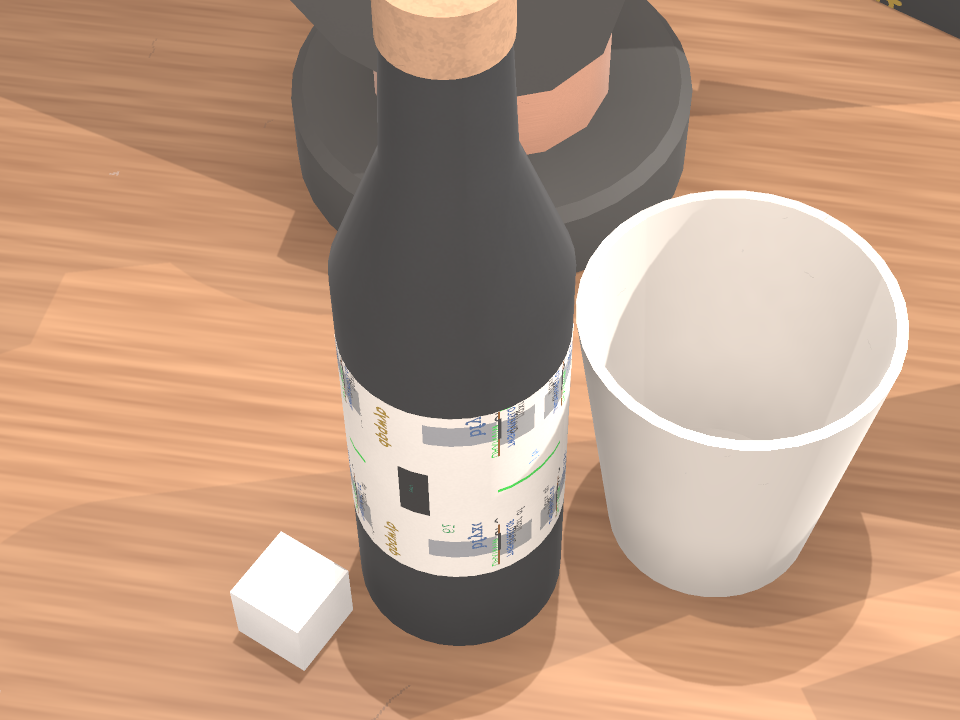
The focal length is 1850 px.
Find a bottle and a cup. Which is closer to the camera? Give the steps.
Bottle: at (454, 334), depth ≈ 42.5 cm
Cup: at (734, 364), depth ≈ 56.0 cm
Comparison: 42.5 < 56.0
Closer to the camera: bottle
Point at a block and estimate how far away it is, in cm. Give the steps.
Position in the image: (292, 600)
Edge pixels: (251, 566), (334, 632)
Span in pixels = sqrt((334 - 251)^2 + (632 - 566)^2) = 106 px
Actual span ≈ 3.2 cm
Depth = focal length * actual span / span in pixels = 1850 * 3.2 / 106 = 55.8 cm
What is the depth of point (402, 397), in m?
0.445
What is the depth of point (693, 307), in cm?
54.3
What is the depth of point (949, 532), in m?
0.562
